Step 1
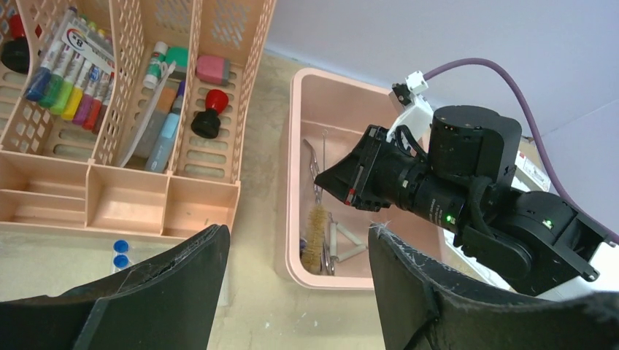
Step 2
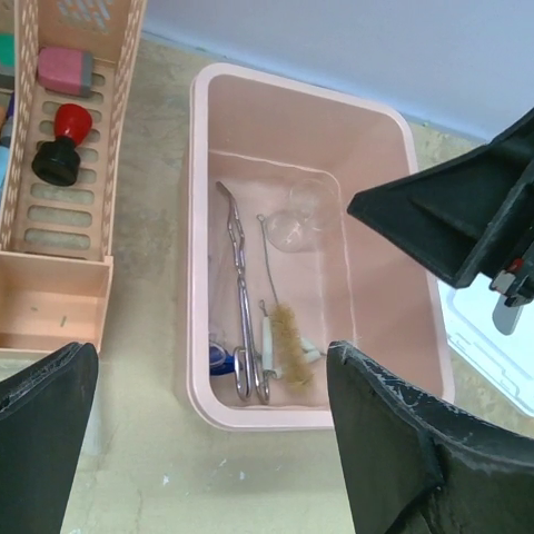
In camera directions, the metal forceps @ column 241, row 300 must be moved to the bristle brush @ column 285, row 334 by 4 centimeters to the right, 3 centimeters down and 0 centimeters forward.
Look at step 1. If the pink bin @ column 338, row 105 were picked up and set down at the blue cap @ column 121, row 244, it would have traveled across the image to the left.
